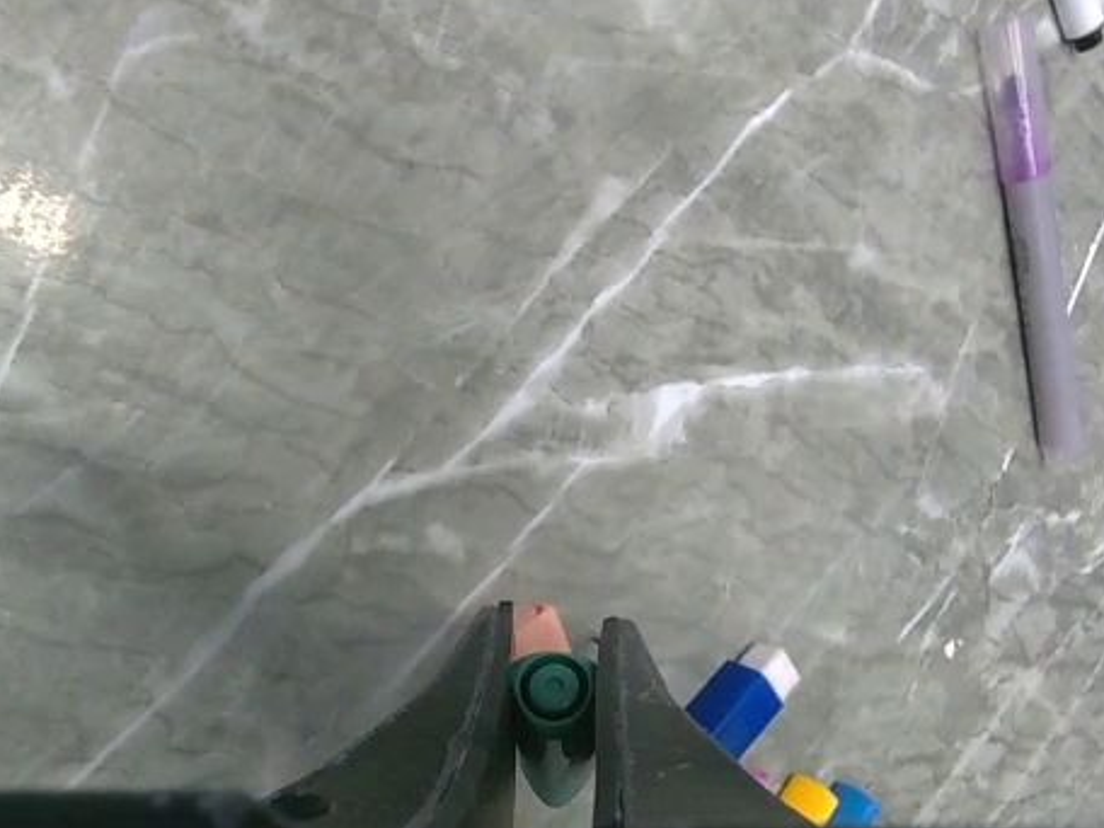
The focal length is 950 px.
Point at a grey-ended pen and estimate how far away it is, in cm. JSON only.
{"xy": [1010, 64], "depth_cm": 24.0}
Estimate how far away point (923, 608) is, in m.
0.25
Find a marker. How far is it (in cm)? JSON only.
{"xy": [1085, 10], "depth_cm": 24.5}
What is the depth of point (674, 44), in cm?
18.6
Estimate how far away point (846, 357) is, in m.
0.23
